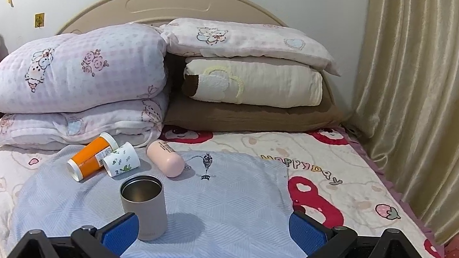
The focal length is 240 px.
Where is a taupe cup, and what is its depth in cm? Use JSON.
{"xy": [147, 204], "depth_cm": 35.8}
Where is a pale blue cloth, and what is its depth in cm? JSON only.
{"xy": [227, 231], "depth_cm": 44.1}
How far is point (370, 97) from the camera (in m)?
1.05
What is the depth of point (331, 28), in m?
1.04
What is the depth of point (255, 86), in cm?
73.4
